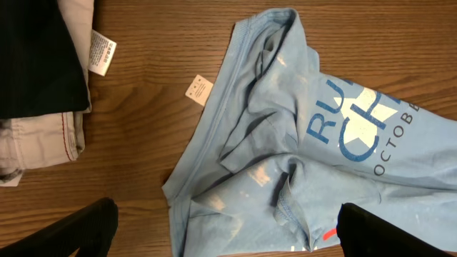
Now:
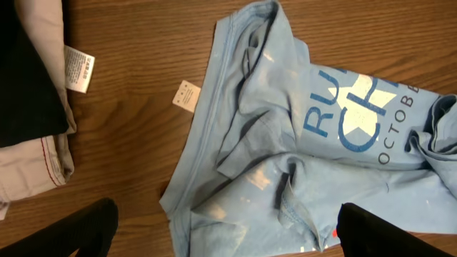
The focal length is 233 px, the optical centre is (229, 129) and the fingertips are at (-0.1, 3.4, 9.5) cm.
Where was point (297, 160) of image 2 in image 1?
[298, 161]
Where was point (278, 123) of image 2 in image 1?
[284, 125]
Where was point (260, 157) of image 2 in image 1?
[263, 155]
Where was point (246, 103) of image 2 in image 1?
[255, 103]
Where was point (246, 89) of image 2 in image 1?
[257, 89]
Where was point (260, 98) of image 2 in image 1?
[269, 99]
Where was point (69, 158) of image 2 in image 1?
[82, 136]
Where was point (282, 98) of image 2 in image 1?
[290, 102]
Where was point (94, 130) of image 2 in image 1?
[108, 113]
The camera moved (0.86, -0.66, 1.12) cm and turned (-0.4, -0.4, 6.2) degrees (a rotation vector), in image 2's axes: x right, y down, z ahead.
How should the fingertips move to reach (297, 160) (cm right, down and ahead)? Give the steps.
Match in image 1: (298, 161)
Lens distortion: small
With the camera's turn undone = (298, 161) rotated by (0.4, 0.4, -6.2) degrees = (303, 152)
Disparity in y = 152 - 160 = -8 px, too small to triangulate
Depth by eye: about 22.2 cm
Right of the camera = (x - centre x) * depth / focal length = (297 - 229) * 22.2 / 233 = 6.5 cm
Down from the camera = (y - centre y) * depth / focal length = (160 - 129) * 22.2 / 233 = 3.0 cm
From the fingertips = (right, down, depth) - fingertips = (6.5, 3.0, 22.2) - (-0.1, 3.4, 9.5) = (6.6, -0.4, 12.7) cm
Between the fingers? no
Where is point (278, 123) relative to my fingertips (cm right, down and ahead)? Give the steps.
Match in image 1: (284, 125)
Lens distortion: small
With the camera's turn undone = (284, 125) rotated by (0.4, 0.4, -6.2) degrees = (285, 117)
Disparity in x = 285 - 278 = 7 px, too small to triangulate
Depth by eye: about 23.6 cm
Right of the camera = (x - centre x) * depth / focal length = (278 - 229) * 23.6 / 233 = 5.0 cm
Down from the camera = (y - centre y) * depth / focal length = (123 - 129) * 23.6 / 233 = -0.6 cm
From the fingertips = (right, down, depth) - fingertips = (5.0, -0.6, 23.6) - (-0.1, 3.4, 9.5) = (5.1, -4.0, 14.1) cm
Between the fingers? no
